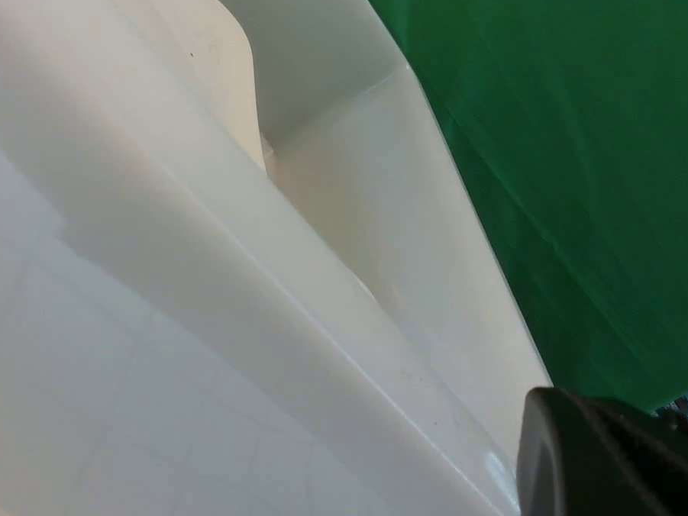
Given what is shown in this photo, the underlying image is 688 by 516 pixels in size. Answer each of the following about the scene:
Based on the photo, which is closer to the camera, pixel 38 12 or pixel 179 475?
pixel 38 12

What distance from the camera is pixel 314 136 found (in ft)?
1.857

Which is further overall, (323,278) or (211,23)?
(211,23)

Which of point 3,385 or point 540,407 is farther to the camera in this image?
point 3,385

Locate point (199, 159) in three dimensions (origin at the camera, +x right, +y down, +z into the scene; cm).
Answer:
(-1.9, -1.3, 9.1)

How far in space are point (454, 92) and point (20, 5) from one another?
0.623 metres

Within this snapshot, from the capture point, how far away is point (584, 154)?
708 mm

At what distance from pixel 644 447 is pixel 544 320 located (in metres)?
0.766

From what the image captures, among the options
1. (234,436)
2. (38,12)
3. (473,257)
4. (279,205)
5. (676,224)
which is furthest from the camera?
(676,224)

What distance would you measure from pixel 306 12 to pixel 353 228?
0.192m

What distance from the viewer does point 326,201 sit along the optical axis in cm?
49.8

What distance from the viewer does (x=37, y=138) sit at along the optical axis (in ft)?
0.256

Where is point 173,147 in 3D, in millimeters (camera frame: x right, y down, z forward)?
(-22, -14, 87)

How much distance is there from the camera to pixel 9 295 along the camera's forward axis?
25.3cm

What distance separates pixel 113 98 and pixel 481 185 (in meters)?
0.672

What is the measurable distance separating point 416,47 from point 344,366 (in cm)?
58.3

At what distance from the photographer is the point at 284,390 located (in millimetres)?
106

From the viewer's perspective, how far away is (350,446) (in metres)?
0.117

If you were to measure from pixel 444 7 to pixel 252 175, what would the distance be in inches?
22.54

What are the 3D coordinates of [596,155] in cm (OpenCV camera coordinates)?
(25.5, -10.4, 70.9)

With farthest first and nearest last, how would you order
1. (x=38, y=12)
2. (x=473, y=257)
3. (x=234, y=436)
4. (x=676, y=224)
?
1. (x=676, y=224)
2. (x=473, y=257)
3. (x=234, y=436)
4. (x=38, y=12)

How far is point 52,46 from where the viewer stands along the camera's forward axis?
0.257 ft

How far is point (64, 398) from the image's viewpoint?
0.251 metres
